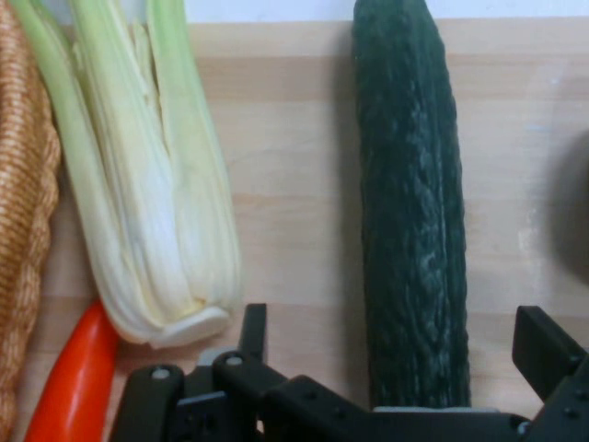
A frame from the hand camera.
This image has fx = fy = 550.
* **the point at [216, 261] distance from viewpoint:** 205 mm
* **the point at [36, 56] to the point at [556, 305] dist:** 244 mm
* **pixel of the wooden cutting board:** [294, 138]
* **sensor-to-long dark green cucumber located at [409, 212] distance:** 196 mm
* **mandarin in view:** no
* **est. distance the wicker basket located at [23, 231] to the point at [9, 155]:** 25 mm
